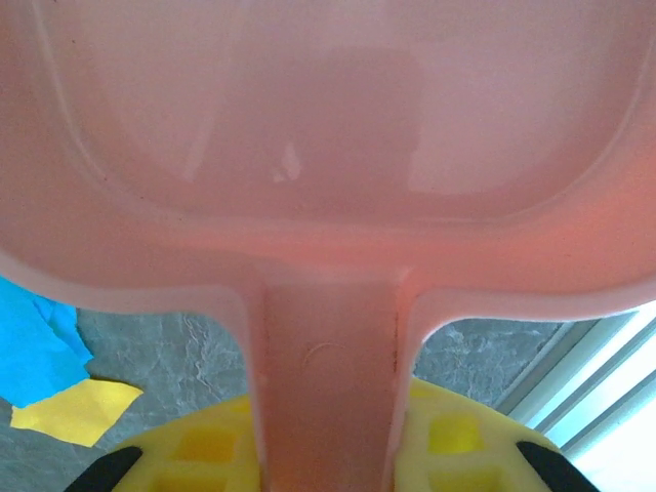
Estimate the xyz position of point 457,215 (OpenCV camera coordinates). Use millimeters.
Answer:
(28, -7, 85)

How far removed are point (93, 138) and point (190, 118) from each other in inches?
0.84

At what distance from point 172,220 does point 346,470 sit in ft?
0.19

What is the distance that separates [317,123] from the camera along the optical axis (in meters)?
0.08

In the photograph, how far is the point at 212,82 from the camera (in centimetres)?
8.1

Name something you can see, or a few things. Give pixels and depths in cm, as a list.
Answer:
- pink plastic dustpan [328,123]: 8.2 cm

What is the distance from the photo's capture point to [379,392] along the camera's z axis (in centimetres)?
6.4

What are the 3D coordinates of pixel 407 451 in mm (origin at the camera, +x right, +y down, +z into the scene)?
(13, 32, 63)

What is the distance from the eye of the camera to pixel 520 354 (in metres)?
0.19

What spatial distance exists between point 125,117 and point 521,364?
0.19 m

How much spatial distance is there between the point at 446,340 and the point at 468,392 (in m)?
0.04

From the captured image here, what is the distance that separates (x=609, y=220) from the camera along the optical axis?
7.2 centimetres

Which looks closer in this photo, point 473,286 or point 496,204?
point 473,286

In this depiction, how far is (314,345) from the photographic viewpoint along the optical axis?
62 mm

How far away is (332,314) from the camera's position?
6.1cm

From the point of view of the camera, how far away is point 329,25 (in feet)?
0.25
